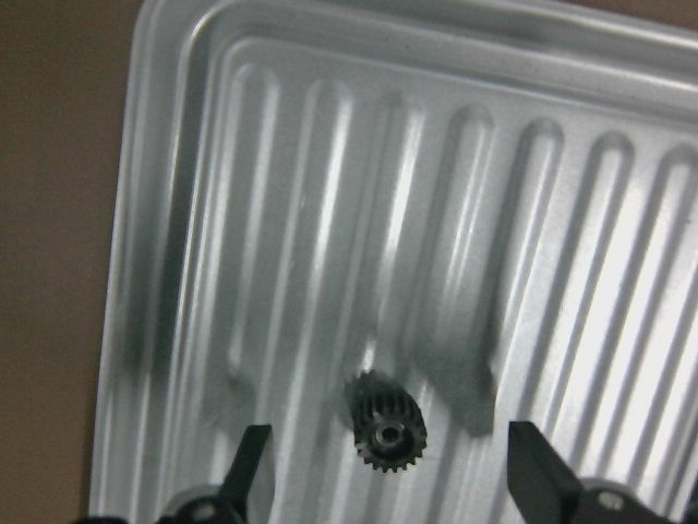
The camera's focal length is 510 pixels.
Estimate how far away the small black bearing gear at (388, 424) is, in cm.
14.6
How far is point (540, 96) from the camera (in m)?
0.140
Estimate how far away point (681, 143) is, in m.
0.143
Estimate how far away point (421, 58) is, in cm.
13.7
